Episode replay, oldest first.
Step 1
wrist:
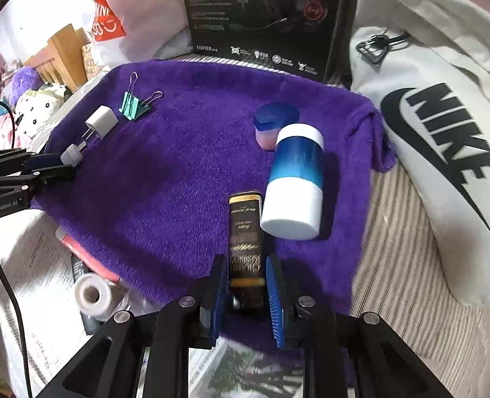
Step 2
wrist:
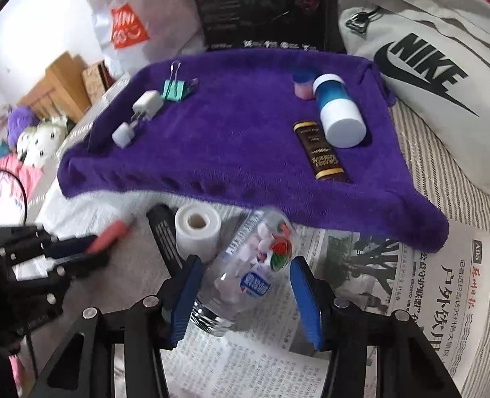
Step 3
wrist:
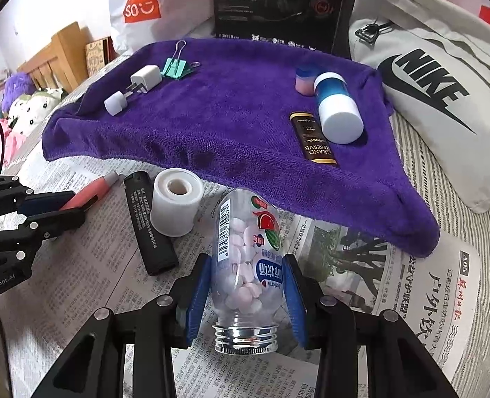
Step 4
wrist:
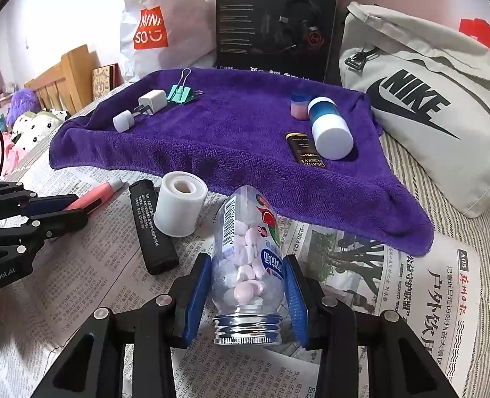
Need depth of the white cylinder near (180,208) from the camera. 116 millimeters
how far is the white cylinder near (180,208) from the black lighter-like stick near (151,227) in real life 29 millimeters
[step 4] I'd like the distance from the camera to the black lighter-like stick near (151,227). 127 millimeters
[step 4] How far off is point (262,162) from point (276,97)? 191 millimeters
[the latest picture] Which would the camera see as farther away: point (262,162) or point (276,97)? Point (276,97)
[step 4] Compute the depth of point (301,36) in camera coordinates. 260 millimeters
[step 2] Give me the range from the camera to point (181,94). 238 millimeters
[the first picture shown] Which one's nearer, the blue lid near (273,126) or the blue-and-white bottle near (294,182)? The blue-and-white bottle
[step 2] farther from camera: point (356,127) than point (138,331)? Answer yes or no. Yes
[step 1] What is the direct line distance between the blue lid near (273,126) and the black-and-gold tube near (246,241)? 84 millimeters
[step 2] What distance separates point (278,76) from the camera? 236 millimeters
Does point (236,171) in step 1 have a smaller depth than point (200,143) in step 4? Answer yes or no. No
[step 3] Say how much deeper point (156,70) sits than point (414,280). 104 millimeters
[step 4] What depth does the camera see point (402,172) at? 190 millimeters
